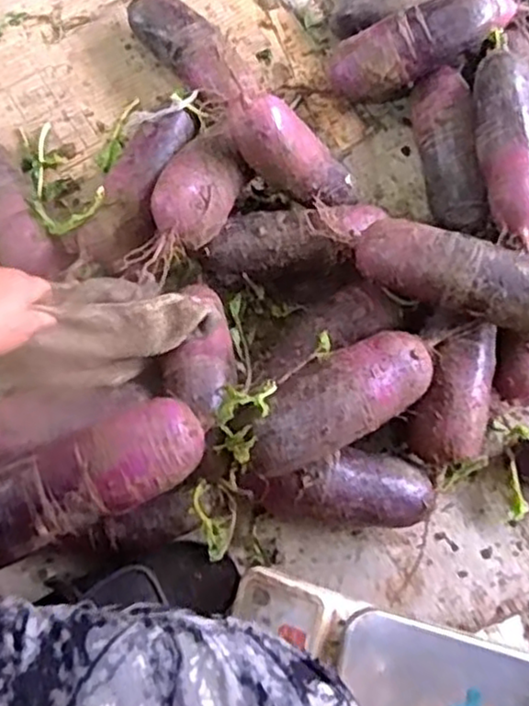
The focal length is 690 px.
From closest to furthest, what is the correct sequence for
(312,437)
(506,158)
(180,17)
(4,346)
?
(4,346) → (312,437) → (506,158) → (180,17)

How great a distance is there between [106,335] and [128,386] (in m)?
0.055

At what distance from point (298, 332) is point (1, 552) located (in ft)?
1.073

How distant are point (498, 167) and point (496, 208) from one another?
0.134ft

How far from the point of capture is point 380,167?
0.777 m

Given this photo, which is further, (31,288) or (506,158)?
(506,158)

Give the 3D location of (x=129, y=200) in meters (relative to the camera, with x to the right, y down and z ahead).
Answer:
(-0.134, -0.152, 0.670)

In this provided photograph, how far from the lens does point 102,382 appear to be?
0.658 metres

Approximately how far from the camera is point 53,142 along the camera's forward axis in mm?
752

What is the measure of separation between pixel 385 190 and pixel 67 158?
1.177 ft

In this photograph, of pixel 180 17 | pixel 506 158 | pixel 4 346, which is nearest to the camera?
pixel 4 346

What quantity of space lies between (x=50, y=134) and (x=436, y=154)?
0.425 m

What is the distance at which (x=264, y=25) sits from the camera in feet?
2.603

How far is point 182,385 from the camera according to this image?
64.3 cm

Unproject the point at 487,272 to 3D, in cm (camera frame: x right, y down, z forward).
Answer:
(19.0, -7.2, 60.8)

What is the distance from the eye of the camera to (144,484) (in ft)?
1.860

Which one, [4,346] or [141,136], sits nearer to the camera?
[4,346]

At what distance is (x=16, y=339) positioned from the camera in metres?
0.552

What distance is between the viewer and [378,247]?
2.098 feet

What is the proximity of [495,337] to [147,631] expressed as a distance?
0.455 m

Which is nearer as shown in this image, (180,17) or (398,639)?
(398,639)

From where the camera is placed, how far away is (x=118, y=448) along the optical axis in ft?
1.835

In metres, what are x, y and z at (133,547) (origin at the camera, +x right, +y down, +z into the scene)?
(-0.120, 0.174, 0.650)
